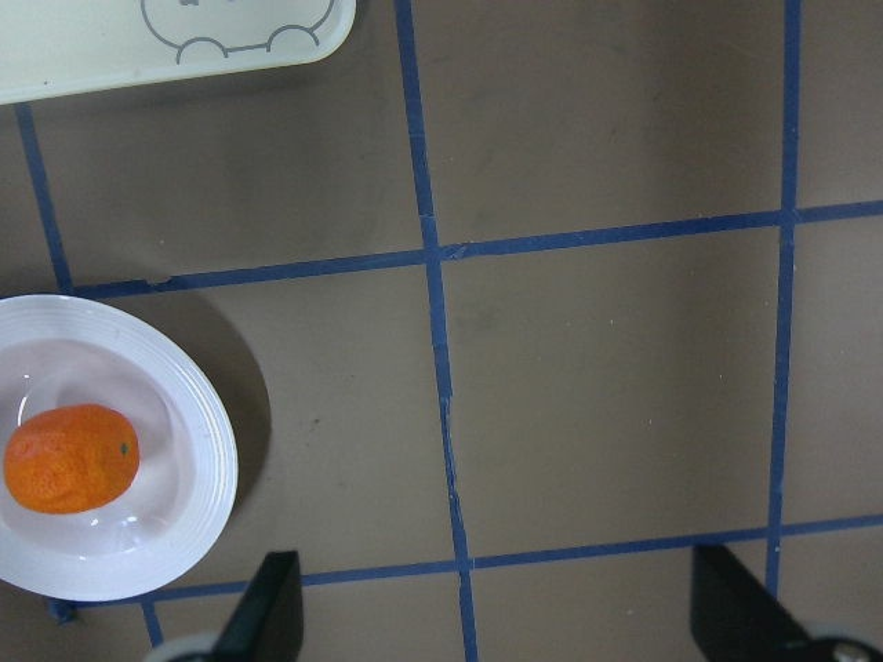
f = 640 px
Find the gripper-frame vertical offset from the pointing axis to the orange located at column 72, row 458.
Down 4.2 centimetres.
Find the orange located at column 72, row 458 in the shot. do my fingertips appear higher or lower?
Lower.
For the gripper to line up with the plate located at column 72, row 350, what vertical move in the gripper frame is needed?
Up 2.1 centimetres.
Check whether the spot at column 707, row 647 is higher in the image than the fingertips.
No.
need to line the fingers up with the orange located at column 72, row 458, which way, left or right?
Left.
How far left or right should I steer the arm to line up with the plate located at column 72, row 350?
Left 25.9 centimetres.
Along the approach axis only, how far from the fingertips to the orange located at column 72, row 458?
About 23.2 centimetres.
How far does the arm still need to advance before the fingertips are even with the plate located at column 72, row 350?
About 26.6 centimetres.
